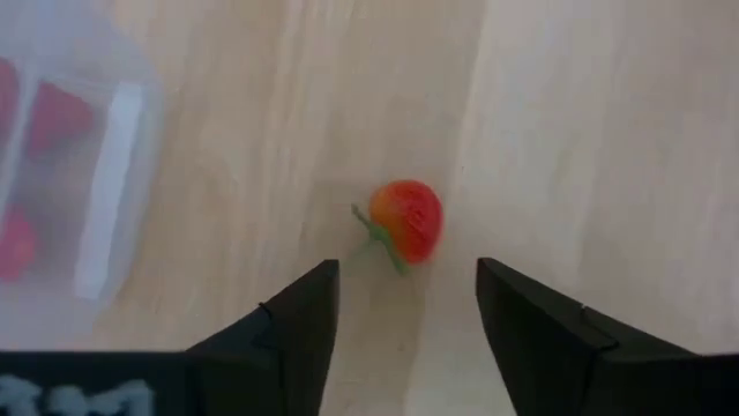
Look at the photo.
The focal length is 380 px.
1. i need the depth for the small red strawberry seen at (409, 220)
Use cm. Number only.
12.7
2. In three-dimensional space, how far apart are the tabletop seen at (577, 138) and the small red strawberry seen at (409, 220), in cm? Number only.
6.5
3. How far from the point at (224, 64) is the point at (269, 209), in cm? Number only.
5.9
